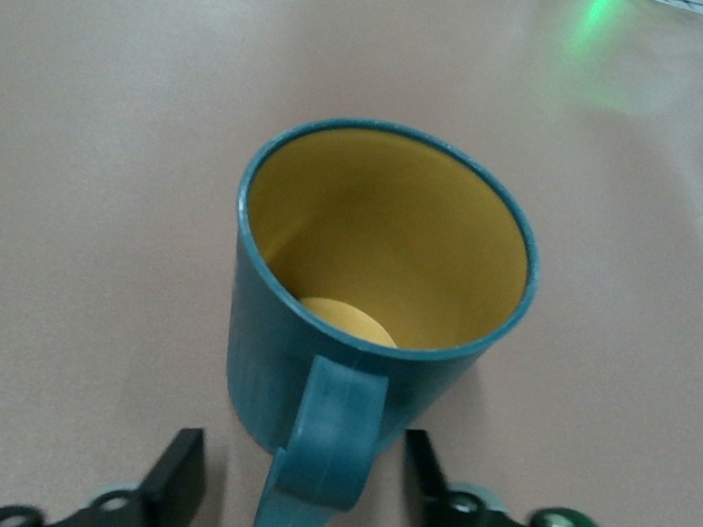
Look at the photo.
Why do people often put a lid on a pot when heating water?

A lid keeps heat and steam in, so the water boils faster.

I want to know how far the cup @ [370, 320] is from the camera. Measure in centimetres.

21.3 centimeters

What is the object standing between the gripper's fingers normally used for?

Holding drinks

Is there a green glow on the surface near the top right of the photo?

Yes, a green glow shows on the surface near the top right.

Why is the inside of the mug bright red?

The inside of the mug is actually yellow, not red.

